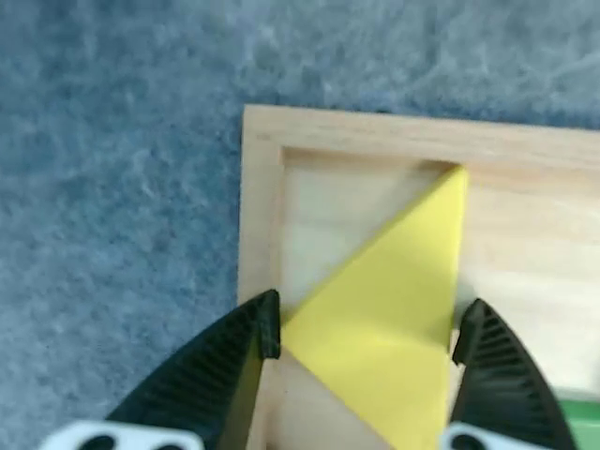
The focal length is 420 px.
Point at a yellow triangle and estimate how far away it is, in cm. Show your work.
Location: (369, 332)
Edges: (308, 297), (452, 310)
Size in pixels = sqrt((452 - 308)**2 + (310 - 297)**2) = 145 px
Physical size ~ 3.9 cm
Distance = focal length * physical size / size in pixels = 420 * 3.9 / 145 = 11.3 cm
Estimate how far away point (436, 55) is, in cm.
10.3
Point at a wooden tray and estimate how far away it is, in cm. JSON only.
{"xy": [328, 173], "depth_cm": 11.2}
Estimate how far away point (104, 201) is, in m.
0.13
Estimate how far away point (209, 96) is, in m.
0.11
